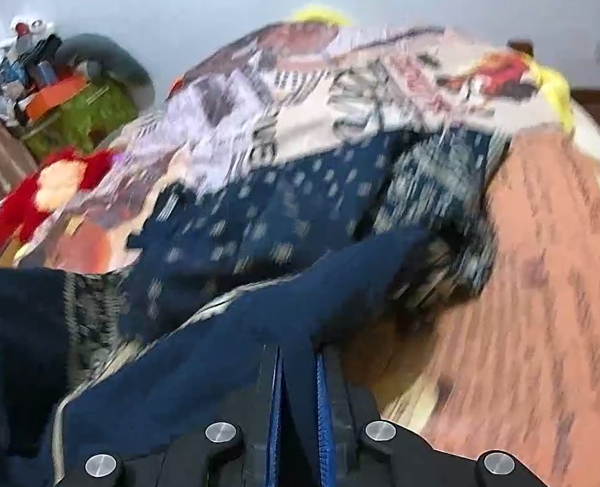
As seen in the photo, which lies farther from the camera: the surface at (381, 70) or the surface at (157, 257)?
The surface at (381, 70).
For the log: distance between the surface at (381, 70) and the surface at (54, 255)?
Approx. 22.3 inches.
How far into the scene is the surface at (356, 163), counting from the camera?
Approx. 14.1 inches.
If I'm looking through this camera, how far away is the surface at (54, 255)?
Approx. 18.8 inches.
Estimate the distance from the camera to the surface at (436, 233).
Approx. 10.4 inches.
What distance separates the surface at (157, 257) from the surface at (356, 163)?
Approx. 8.0 inches.
Which is the far one, the surface at (500, 169) or the surface at (342, 0)?
The surface at (342, 0).
In the actual world, the surface at (436, 233) is how far from the surface at (342, 0)?
Approx. 57.5 inches.
